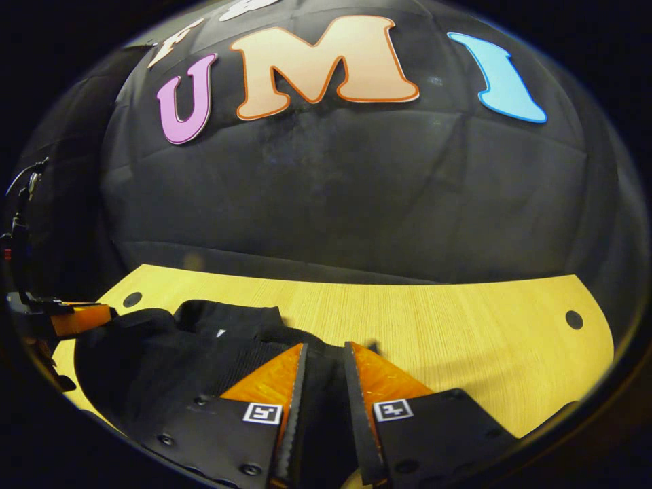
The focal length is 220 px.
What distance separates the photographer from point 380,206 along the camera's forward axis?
387mm

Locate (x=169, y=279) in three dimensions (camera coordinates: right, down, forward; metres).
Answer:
(-0.310, 0.070, 0.359)

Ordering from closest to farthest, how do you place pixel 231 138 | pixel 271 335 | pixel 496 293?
1. pixel 271 335
2. pixel 496 293
3. pixel 231 138

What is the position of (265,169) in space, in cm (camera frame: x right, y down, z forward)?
(-11.9, -17.3, 41.6)

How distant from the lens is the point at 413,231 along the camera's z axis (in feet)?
1.262

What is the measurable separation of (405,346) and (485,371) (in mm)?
98

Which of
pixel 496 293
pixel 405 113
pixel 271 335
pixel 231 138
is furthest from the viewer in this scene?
pixel 231 138

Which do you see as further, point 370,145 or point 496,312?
point 370,145

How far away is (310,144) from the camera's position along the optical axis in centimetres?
37.6

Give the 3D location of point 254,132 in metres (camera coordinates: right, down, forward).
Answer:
(-0.143, -0.264, 0.390)

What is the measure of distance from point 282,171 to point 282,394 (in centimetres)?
41.5

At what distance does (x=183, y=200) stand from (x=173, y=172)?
0.320ft

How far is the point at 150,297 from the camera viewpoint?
29.7 cm

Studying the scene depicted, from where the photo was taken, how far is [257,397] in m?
0.068

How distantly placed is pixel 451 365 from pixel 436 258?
0.861 feet

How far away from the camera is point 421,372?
0.164m

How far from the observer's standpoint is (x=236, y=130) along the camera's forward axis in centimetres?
39.4

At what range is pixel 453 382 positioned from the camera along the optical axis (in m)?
0.143

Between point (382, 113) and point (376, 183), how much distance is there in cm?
15.0

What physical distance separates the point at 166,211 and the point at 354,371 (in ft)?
2.107

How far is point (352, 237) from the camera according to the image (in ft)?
1.386

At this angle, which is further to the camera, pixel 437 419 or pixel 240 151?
pixel 240 151

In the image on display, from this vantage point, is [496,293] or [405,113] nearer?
[496,293]
